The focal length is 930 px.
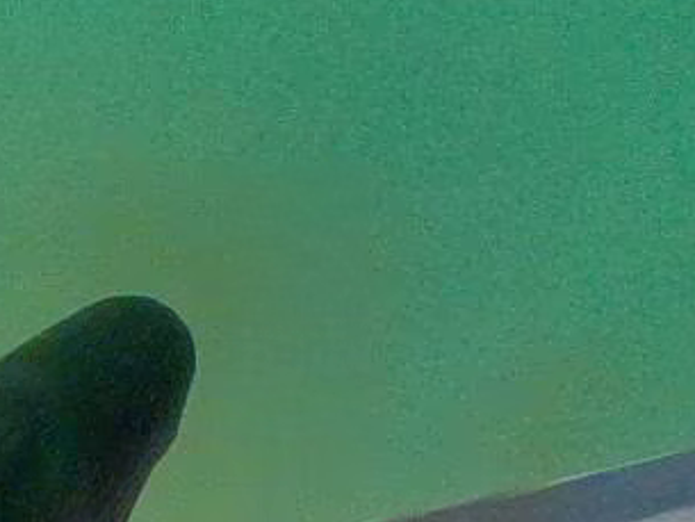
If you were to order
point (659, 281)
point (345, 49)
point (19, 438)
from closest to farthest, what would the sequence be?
point (19, 438), point (345, 49), point (659, 281)

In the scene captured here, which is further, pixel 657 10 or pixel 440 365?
pixel 440 365

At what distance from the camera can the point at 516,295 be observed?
163mm

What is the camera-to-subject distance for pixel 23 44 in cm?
12.3

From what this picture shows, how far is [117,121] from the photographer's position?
13.1cm

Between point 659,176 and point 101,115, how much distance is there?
0.09 meters

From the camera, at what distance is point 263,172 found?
0.14m

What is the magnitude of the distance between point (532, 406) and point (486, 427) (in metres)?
0.01

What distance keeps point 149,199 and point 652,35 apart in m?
0.08

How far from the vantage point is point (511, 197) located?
5.85 inches

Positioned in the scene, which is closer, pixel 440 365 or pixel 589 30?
pixel 589 30

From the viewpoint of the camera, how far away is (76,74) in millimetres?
126

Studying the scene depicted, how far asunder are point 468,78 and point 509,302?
4.6 cm

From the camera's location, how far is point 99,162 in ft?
0.44

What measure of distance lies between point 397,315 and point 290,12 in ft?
0.19

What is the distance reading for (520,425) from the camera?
7.38 inches

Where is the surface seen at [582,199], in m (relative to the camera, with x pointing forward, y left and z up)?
(0.151, -0.038, 0.010)

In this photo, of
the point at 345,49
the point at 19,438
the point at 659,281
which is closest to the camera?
the point at 19,438

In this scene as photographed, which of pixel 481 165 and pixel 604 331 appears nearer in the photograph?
pixel 481 165

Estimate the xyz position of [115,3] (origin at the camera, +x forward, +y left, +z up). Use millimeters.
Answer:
(121, 30, 33)

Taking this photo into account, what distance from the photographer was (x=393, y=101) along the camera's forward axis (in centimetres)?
13.5

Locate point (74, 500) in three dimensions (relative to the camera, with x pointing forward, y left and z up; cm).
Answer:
(7.6, 2.2, -1.9)

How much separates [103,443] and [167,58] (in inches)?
2.46
